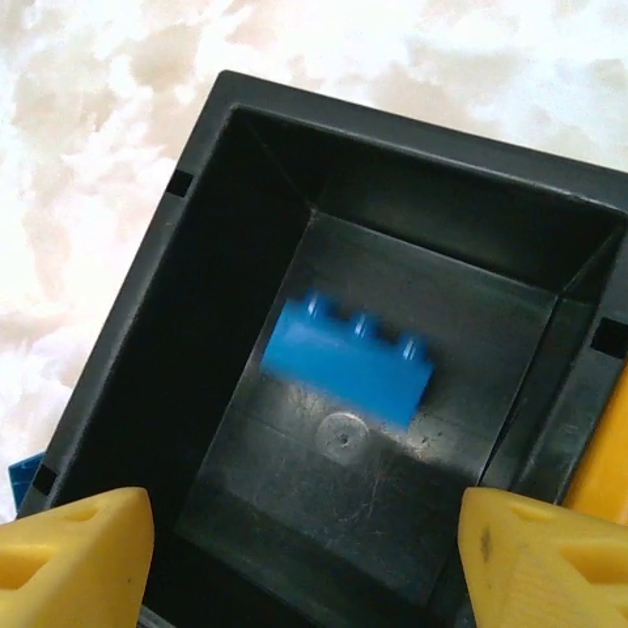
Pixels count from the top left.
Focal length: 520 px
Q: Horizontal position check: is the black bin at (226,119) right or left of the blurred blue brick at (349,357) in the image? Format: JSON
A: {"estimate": "left"}
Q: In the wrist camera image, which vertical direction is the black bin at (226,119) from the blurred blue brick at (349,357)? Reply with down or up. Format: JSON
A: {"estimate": "up"}
